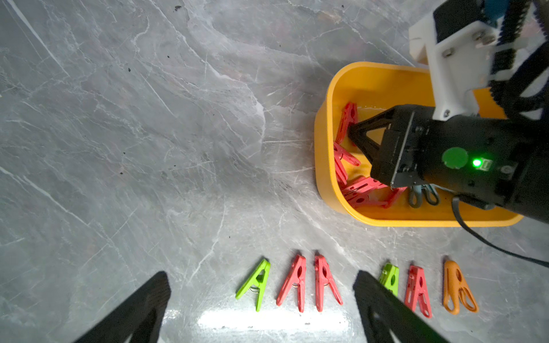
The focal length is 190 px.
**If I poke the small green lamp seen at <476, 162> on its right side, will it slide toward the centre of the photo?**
yes

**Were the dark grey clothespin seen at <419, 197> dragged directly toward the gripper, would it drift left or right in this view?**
left

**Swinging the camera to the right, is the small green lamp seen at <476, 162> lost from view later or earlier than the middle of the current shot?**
later

